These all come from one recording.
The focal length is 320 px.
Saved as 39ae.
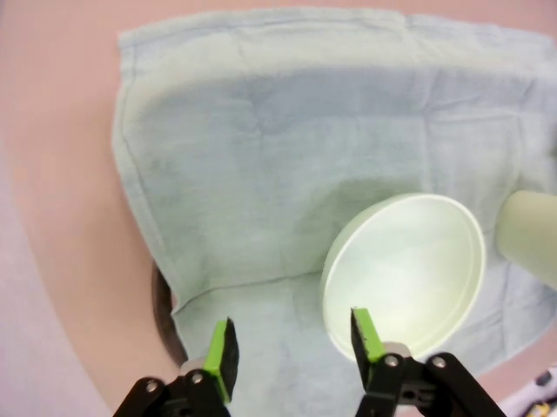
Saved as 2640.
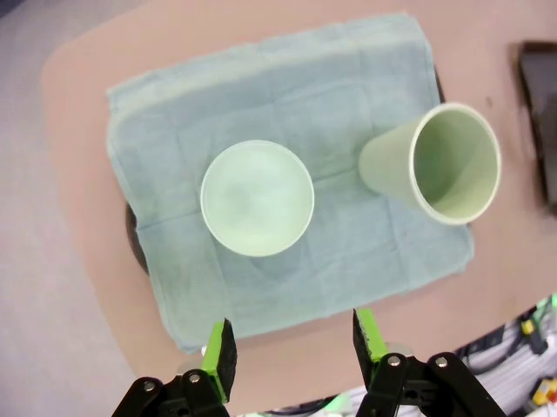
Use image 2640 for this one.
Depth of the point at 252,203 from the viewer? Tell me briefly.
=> Estimated at 0.355 metres.
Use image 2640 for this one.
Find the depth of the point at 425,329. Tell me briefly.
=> Depth: 0.408 metres.
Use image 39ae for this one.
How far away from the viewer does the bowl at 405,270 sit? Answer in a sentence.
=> It's roughly 0.201 metres from the lens.
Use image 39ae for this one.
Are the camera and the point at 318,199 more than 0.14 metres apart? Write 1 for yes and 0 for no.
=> 1
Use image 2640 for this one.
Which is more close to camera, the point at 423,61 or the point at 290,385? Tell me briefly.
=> Looks like the point at 423,61.
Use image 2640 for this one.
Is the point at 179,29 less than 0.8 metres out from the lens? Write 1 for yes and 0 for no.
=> 1
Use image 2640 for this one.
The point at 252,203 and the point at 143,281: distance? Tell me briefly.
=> roughly 0.179 metres
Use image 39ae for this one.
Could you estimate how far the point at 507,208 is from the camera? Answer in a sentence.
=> It's roughly 0.223 metres from the lens.
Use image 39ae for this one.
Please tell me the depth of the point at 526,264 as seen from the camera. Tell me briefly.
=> Close to 0.200 metres.
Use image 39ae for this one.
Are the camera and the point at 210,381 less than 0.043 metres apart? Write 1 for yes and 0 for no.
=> 0
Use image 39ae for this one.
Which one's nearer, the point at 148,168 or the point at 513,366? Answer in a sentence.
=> The point at 148,168 is in front.
